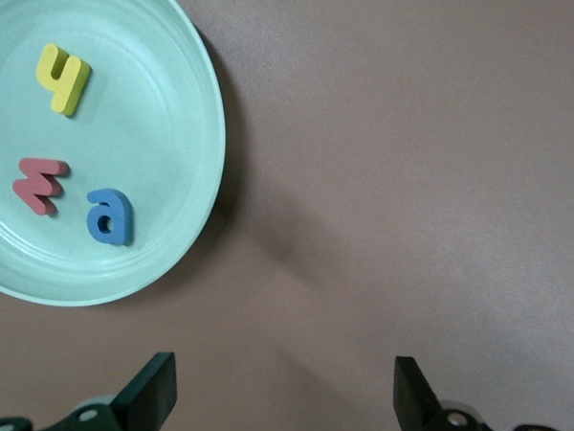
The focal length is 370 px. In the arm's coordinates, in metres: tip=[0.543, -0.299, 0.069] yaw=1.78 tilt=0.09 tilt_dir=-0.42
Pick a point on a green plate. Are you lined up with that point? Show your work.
Green plate: pixel (206, 124)
Spot straight below the gripper: (299, 312)
Offset right in the picture: about -0.049 m
Offset up in the picture: about 0.118 m
Picture right, in the arm's axes = (cos(yaw), sin(yaw)) = (cos(1.78), sin(1.78)) = (-0.208, 0.978)
Picture up, in the arm's axes = (-sin(yaw), cos(yaw)) = (-0.978, -0.208)
Move = offset right * picture right + offset up * picture up = -0.049 * (-0.208, 0.978) + 0.118 * (-0.978, -0.208) = (-0.105, -0.072) m
Target = tip + move = (0.543, -0.299) + (-0.105, -0.072) = (0.438, -0.371) m
Distance to move = sqrt((-0.105)^2 + (-0.072)^2) = 0.127 m
Lined up (within 0.02 m)? 0.127 >= 0.02, so no
